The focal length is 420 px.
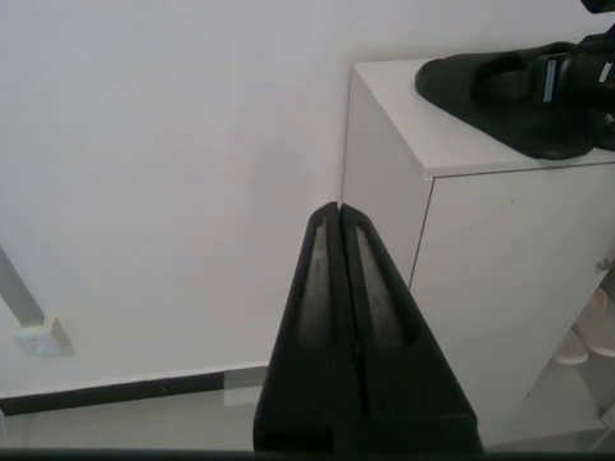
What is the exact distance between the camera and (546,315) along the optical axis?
0.503m

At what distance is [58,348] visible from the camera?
2.640 feet

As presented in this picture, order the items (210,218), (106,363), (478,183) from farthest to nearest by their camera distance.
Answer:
(106,363) > (210,218) > (478,183)

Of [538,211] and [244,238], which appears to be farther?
[244,238]

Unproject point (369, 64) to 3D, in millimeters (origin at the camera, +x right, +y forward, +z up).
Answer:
(79, 541, 213)

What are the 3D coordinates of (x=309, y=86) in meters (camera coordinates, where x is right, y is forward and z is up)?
(0.002, 0.564, 0.193)

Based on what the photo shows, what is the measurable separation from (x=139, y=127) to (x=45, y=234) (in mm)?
250

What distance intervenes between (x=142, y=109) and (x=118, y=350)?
54.6 cm

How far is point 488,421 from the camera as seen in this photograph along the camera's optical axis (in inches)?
27.94

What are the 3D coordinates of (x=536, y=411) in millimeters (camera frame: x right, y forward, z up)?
(461, 840, -366)

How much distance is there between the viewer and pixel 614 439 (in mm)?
871

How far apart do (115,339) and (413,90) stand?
0.737 m

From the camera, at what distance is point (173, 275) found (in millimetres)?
752

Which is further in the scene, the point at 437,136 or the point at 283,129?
the point at 283,129

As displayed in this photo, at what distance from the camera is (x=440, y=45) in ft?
1.825

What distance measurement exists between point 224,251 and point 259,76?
31.3 cm

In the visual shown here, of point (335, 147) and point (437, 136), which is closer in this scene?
point (437, 136)

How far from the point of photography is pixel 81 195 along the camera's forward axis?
0.618 meters

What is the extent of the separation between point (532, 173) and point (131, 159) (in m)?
0.502

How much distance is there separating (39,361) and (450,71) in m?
0.930

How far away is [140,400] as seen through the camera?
98.3 cm

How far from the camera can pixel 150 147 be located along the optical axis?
1.924ft

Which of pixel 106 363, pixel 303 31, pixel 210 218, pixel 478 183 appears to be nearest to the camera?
pixel 478 183
